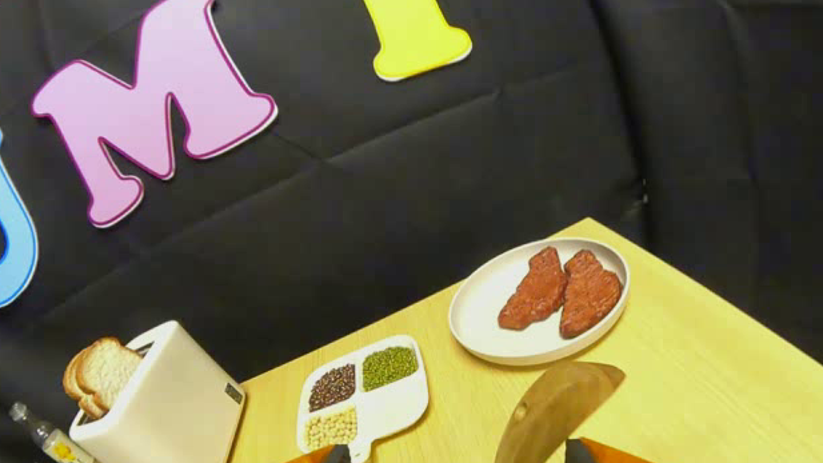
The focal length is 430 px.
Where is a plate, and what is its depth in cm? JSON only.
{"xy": [518, 348], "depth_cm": 40.8}
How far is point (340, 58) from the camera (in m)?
0.552
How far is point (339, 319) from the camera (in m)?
0.681
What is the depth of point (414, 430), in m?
0.373
